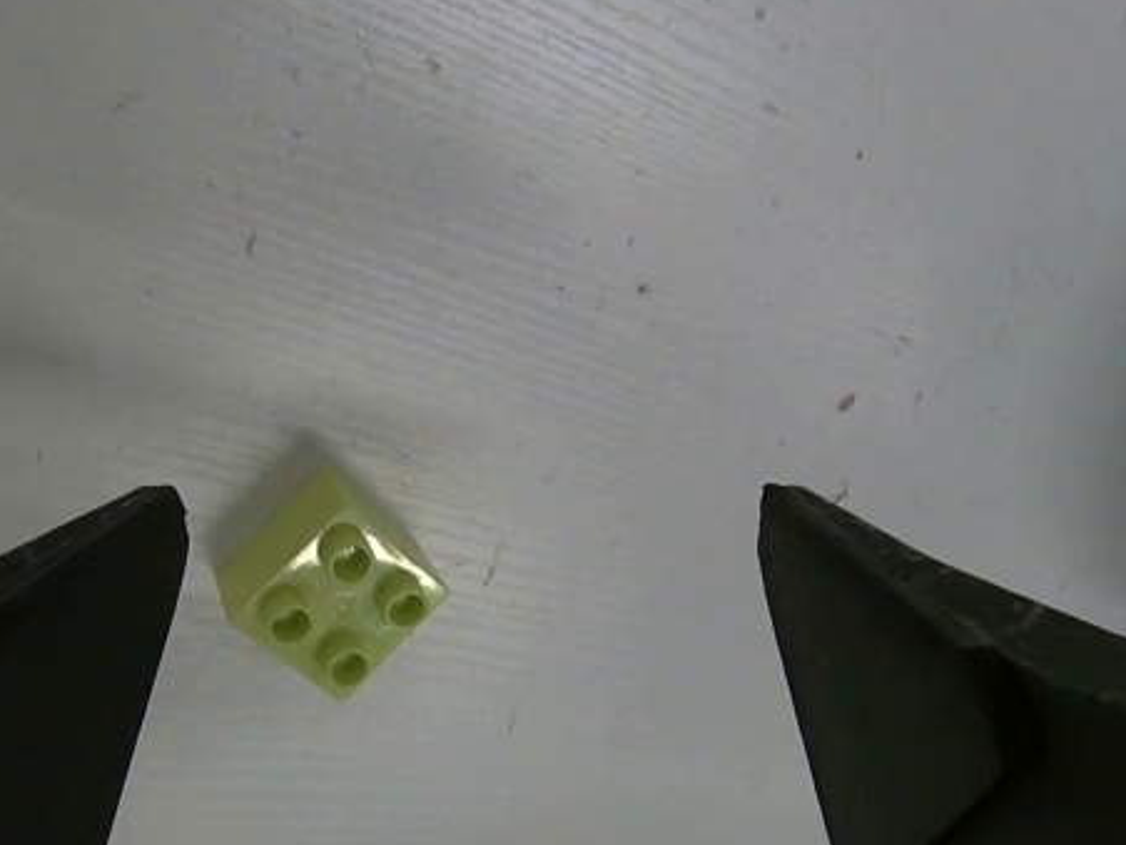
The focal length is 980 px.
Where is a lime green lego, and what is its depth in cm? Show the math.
Pixel: (332, 584)
Edge pixels: (266, 523), (393, 650)
Apparent size = sqrt((393 - 266)**2 + (650 - 523)**2) = 180 px
True size ~ 3.6 cm
Distance = focal length * true size / apparent size = 980 * 3.6 / 180 = 19.6 cm
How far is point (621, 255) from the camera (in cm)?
21.0
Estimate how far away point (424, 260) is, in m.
0.193
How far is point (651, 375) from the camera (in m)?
0.223
